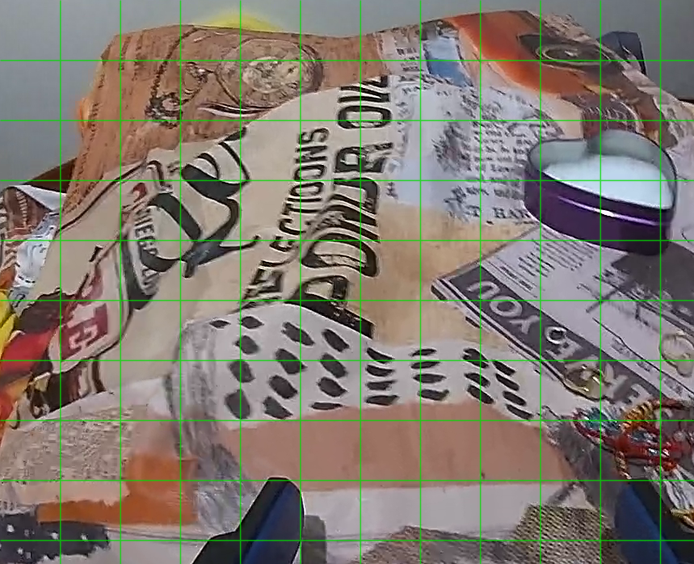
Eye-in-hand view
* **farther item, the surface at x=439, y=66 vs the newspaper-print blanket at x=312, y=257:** surface at x=439, y=66
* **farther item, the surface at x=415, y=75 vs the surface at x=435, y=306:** surface at x=415, y=75
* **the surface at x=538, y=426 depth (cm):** 16.4
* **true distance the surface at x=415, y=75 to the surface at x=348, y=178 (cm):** 39.8
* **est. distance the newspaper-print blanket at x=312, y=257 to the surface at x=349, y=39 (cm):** 69.4
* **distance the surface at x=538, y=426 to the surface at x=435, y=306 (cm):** 8.8
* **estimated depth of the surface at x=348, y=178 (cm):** 32.8
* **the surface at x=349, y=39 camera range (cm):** 79.4
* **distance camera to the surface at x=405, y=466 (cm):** 14.1
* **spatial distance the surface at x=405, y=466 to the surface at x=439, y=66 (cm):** 64.2
